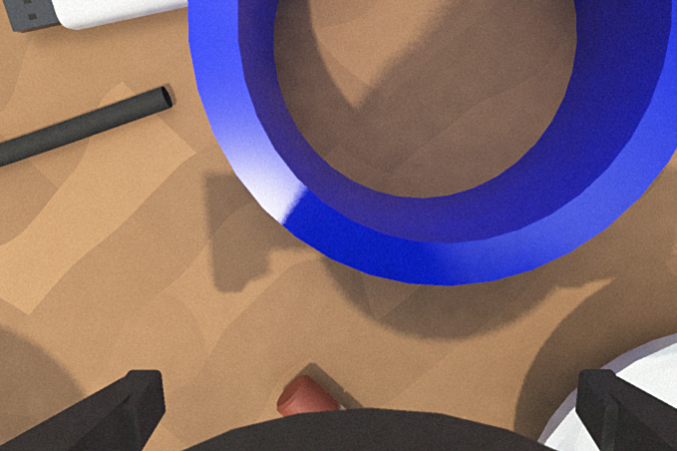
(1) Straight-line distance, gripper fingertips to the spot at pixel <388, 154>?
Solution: Roughly 6.5 centimetres.
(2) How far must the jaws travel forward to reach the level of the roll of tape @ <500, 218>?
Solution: About 1.2 centimetres along the axis.
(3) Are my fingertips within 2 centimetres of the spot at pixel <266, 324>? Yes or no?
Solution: No.
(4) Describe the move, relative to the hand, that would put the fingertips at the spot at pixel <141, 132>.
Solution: It needs 6.0 centimetres left, 4.9 centimetres up and 4.7 centimetres forward.
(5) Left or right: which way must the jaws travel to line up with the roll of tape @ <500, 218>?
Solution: Pretty sure it's right.
